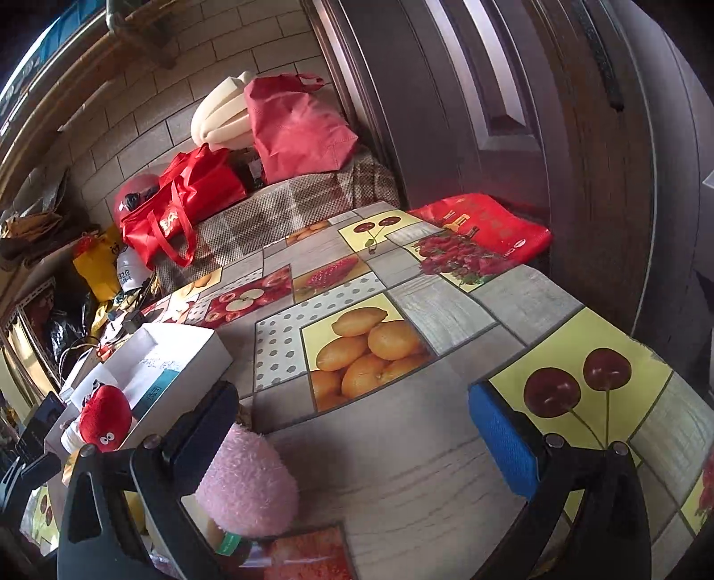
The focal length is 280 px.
> Compute the depth difference, the spot at (515, 116) minus the spot at (561, 133).
about 90 millimeters
> Compute the depth difference, the spot at (239, 381) minus the spot at (284, 463).
about 89 millimeters
> Compute the depth difference, the spot at (140, 349) minus the spot at (244, 443).
about 227 millimeters
> I need the actual distance from the spot at (561, 133) to the spot at (515, 116), not the on-screen one.
about 130 millimeters
> From the camera, how far is the spot at (271, 497)?
about 112 millimeters
